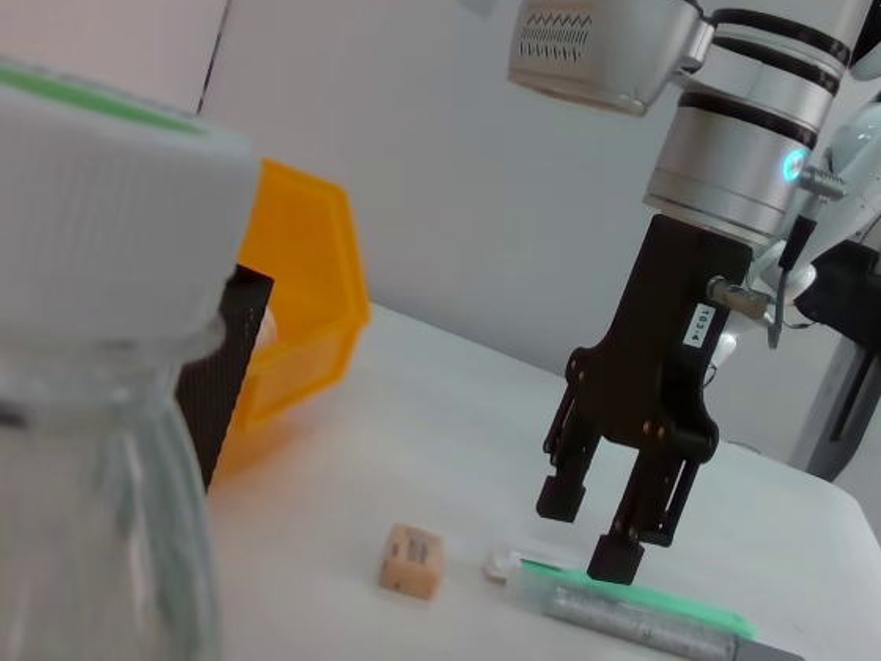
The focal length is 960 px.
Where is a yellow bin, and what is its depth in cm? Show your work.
Position in the image: (299, 240)
Edges: (298, 399), (308, 174)
Size in pixels = √((308 − 298)² + (399 − 174)²) = 225 px
Real size ≈ 11.9 cm
Depth = focal length × real size ÷ size in pixels = 960 × 11.9 ÷ 225 = 50.8 cm
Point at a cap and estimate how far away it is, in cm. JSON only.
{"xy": [151, 180], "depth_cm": 7.6}
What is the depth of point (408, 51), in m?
0.79
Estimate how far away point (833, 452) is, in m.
1.95
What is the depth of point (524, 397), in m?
0.67
